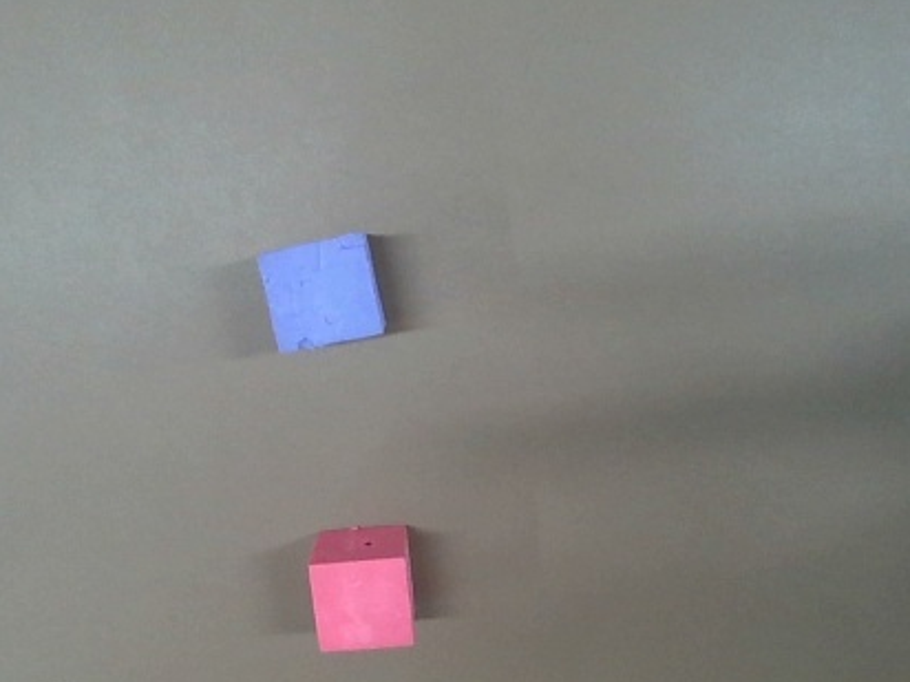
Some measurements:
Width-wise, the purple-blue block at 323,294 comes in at 6.2 centimeters.
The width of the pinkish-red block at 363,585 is 6.2 centimeters.
